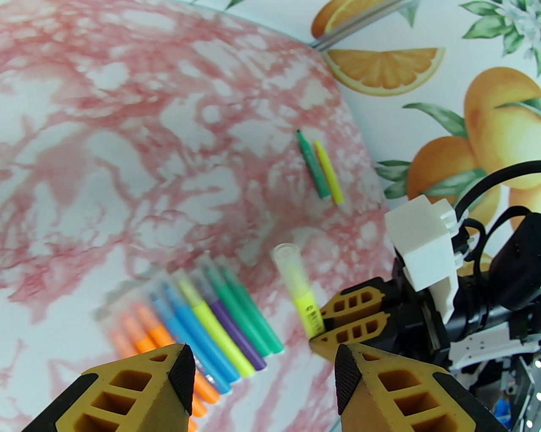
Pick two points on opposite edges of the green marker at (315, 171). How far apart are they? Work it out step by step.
Actual size: about 11.7 cm
Opposite edges: (299, 130), (326, 197)
Size in pixels = sqrt((326 - 299)^2 + (197 - 130)^2) = 72 px
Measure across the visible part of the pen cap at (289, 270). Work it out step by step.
Actual size: about 1.6 cm
Opposite edges: (280, 273), (304, 266)
Size in pixels = sqrt((304 - 280)^2 + (273 - 266)^2) = 25 px
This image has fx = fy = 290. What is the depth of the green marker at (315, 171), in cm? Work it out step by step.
Distance from the camera = focal length * actual size / size in pixels = 290 * 11.7 / 72 = 47.1 cm
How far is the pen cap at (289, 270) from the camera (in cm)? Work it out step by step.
Distance from the camera = focal length * actual size / size in pixels = 290 * 1.6 / 25 = 18.6 cm
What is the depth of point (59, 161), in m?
0.189
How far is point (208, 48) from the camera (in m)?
0.359
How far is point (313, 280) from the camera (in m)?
0.385
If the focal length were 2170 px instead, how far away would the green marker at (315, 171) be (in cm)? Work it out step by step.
Distance from the camera = focal length * actual size / size in pixels = 2170 * 11.7 / 72 = 352.6 cm
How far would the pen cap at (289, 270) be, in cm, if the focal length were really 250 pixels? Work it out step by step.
Distance from the camera = focal length * actual size / size in pixels = 250 * 1.6 / 25 = 16.0 cm
